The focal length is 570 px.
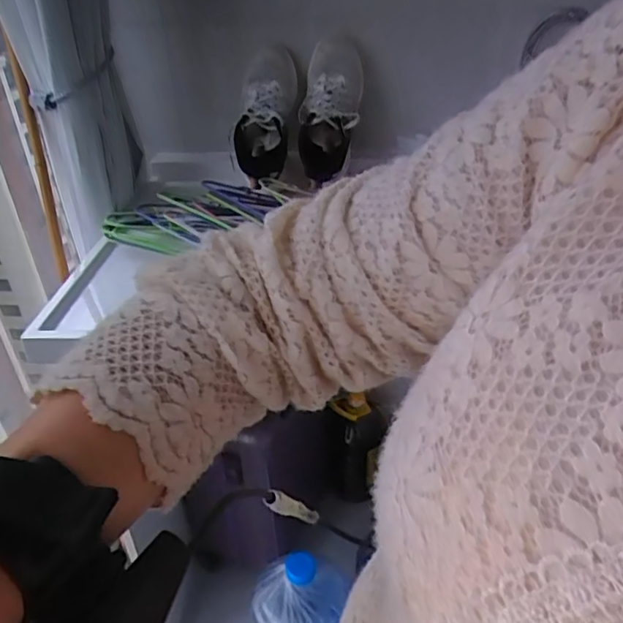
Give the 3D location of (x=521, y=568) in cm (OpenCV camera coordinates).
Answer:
(5.8, 7.1, 15.7)

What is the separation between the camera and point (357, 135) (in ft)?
3.92

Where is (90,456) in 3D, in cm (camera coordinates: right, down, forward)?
(-8.4, 5.5, 21.6)

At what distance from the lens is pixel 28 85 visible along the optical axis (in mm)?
890

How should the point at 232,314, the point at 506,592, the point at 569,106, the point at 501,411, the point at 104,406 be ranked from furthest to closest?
the point at 232,314 → the point at 104,406 → the point at 569,106 → the point at 501,411 → the point at 506,592

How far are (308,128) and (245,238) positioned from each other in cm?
90.2

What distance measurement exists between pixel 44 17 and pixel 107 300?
48.5 cm

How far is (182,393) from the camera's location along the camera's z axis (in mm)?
248

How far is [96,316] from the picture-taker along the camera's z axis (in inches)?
42.85

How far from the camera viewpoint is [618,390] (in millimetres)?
162

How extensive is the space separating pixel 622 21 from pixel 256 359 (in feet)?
0.64

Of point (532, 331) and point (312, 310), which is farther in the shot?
point (312, 310)

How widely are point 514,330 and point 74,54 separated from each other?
85.6cm

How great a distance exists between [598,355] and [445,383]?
0.168 ft

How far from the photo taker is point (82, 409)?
227mm

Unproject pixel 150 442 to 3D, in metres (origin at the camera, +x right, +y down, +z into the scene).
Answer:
(-0.066, 0.054, 0.233)

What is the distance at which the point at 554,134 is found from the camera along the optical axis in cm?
20.8

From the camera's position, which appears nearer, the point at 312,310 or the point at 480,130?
the point at 480,130

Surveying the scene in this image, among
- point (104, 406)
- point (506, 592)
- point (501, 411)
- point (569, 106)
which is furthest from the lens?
point (104, 406)

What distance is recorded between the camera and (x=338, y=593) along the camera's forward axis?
1.15 meters

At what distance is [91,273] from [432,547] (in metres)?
0.95

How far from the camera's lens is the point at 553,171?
207 mm
